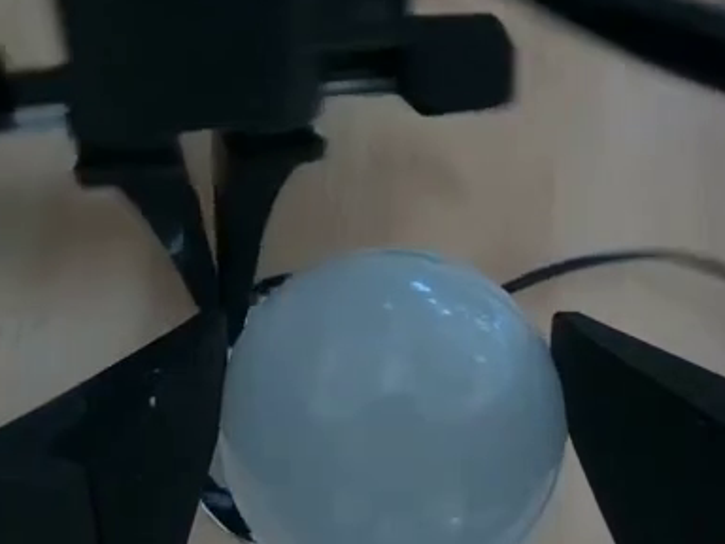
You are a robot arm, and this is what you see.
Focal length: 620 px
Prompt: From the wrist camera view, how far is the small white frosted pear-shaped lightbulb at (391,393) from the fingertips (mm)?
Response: Roughly 18 millimetres.

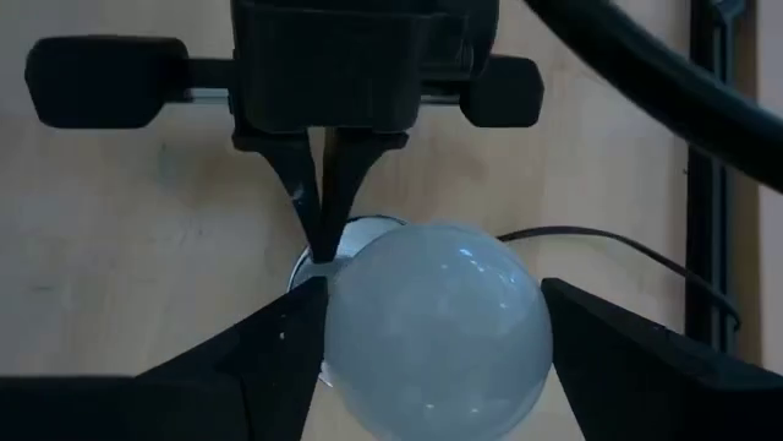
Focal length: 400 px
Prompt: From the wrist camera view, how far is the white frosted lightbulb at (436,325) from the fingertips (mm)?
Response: Roughly 17 millimetres.

